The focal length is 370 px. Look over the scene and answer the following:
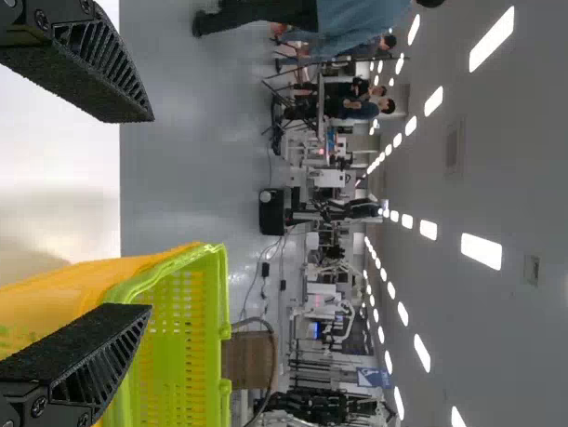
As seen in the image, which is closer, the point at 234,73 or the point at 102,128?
the point at 102,128

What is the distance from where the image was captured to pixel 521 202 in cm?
339.1

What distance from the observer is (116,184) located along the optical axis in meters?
0.615

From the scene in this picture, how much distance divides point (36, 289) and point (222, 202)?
2.942 metres

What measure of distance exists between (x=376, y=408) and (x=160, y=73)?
406.9 centimetres

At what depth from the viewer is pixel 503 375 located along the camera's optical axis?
12.057 ft

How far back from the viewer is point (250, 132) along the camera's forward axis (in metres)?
4.120

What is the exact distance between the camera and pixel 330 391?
4548mm

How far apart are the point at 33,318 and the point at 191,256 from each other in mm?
152

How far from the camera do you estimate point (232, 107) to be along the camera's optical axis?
350.5cm

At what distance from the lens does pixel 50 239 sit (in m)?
0.479

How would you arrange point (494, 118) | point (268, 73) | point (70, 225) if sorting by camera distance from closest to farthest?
point (70, 225) → point (494, 118) → point (268, 73)

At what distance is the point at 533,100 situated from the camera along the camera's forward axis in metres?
3.237

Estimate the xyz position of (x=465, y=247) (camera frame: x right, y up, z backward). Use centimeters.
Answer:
(234.1, -44.5, -471.8)

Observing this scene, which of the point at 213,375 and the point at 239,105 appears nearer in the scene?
the point at 213,375

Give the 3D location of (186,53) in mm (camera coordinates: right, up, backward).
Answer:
(-674, 1105, -2498)

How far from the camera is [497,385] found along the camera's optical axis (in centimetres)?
380.9

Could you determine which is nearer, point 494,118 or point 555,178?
point 555,178

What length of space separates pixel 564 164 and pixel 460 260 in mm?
2367

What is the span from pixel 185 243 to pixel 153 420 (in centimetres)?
206.9

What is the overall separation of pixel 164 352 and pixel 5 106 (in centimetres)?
37.4

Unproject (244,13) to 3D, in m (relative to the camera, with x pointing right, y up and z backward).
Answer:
(-0.284, 1.453, -2.626)

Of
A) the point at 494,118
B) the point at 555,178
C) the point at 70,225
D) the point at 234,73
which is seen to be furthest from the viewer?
the point at 494,118
